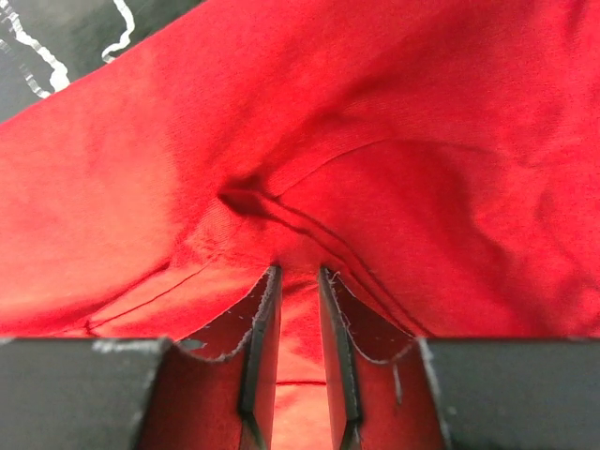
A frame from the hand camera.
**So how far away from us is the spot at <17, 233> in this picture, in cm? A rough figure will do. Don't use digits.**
seventeen centimetres

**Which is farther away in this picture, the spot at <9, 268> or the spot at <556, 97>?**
the spot at <9, 268>

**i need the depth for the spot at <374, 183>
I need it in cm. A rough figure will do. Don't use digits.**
thirteen centimetres

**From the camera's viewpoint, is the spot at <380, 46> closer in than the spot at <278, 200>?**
yes

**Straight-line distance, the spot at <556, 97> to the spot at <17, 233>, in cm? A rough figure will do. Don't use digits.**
twenty-two centimetres

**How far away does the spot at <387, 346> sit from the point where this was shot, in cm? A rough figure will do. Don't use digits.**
seven centimetres

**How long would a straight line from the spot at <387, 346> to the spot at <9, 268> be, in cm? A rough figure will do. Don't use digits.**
nineteen centimetres

